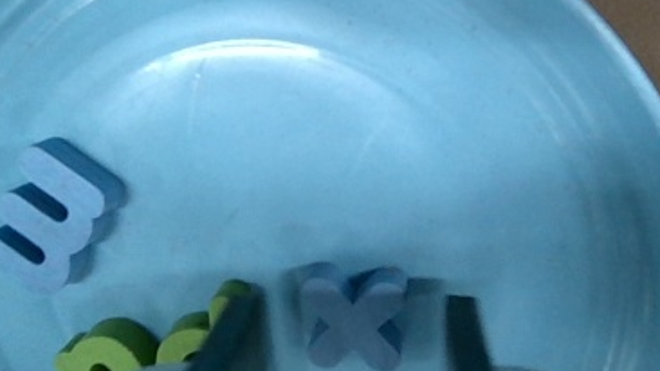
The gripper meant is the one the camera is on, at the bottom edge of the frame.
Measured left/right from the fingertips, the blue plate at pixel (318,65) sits 0.006 meters left.
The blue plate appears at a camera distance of 0.157 meters.
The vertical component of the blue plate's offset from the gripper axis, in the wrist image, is 0.069 meters up.
